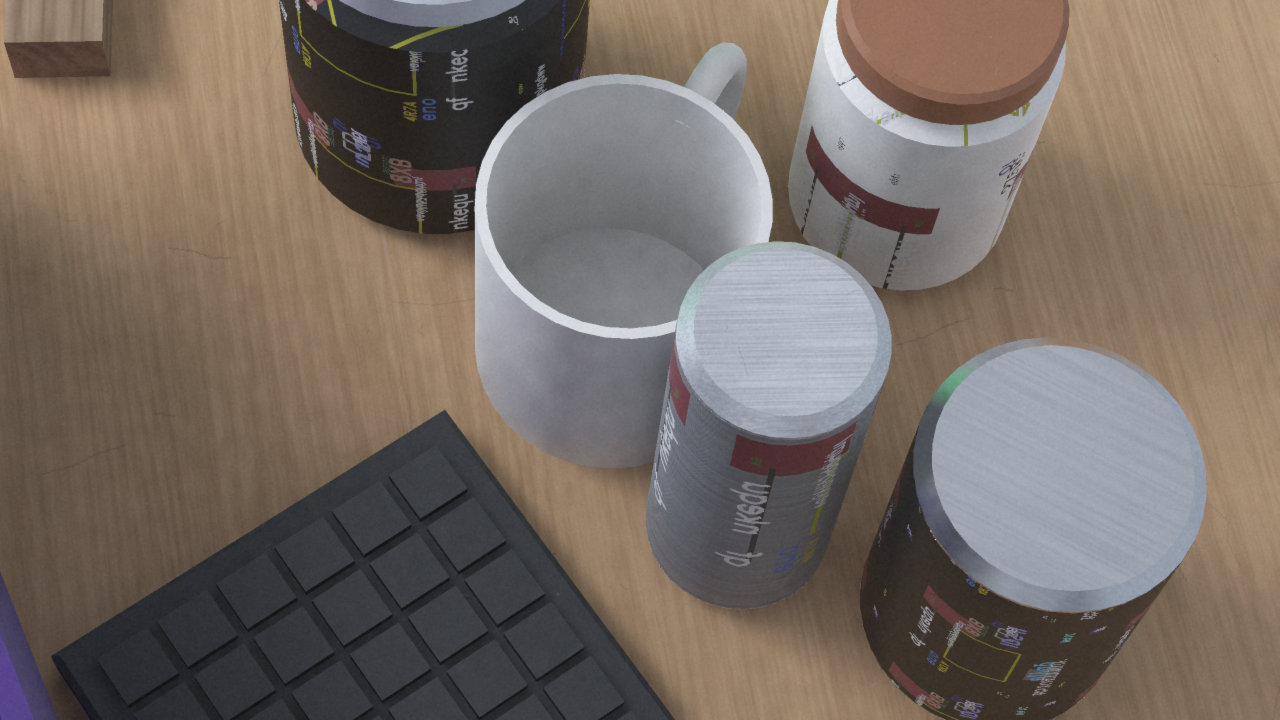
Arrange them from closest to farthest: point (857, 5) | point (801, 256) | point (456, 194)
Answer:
point (801, 256)
point (857, 5)
point (456, 194)

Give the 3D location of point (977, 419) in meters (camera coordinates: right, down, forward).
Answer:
(0.084, 0.015, 0.666)

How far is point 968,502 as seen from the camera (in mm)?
657

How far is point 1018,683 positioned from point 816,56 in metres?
0.182

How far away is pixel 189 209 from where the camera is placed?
0.801 meters

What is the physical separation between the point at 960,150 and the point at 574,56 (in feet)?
0.373

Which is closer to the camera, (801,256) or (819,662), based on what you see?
(801,256)

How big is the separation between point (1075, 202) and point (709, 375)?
220 millimetres

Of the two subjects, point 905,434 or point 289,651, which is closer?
point 289,651

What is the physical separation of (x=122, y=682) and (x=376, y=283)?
0.146 metres

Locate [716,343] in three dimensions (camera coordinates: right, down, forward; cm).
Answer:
(1.9, -0.4, 64.4)

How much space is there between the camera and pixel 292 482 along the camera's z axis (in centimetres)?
76.6

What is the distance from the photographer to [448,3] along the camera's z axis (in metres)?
0.685

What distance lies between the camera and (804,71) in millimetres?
833

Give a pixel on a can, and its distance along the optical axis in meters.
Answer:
[763,421], 0.638 meters

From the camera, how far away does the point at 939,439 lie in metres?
0.663

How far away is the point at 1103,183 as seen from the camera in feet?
2.697

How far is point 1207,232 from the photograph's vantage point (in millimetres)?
817
